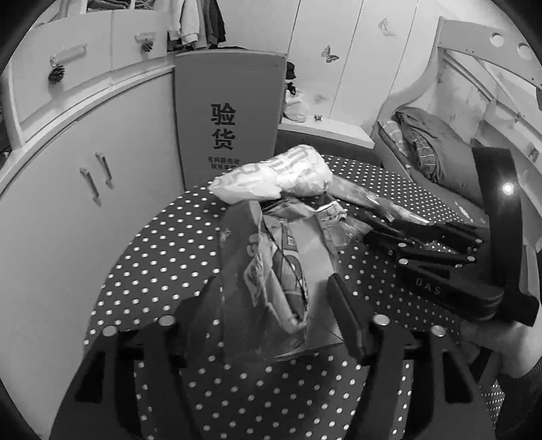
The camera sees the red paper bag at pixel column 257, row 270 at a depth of 12 centimetres.
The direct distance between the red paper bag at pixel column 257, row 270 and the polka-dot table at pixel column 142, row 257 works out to 11 centimetres.
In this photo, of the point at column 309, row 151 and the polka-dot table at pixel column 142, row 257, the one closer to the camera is the polka-dot table at pixel column 142, row 257.
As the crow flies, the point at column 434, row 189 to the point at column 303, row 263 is 120 centimetres.
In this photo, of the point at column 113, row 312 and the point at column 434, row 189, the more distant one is the point at column 434, row 189.
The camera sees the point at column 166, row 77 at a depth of 57 centimetres.
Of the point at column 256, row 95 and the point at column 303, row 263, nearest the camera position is the point at column 303, row 263.
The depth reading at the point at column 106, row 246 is 47 centimetres.
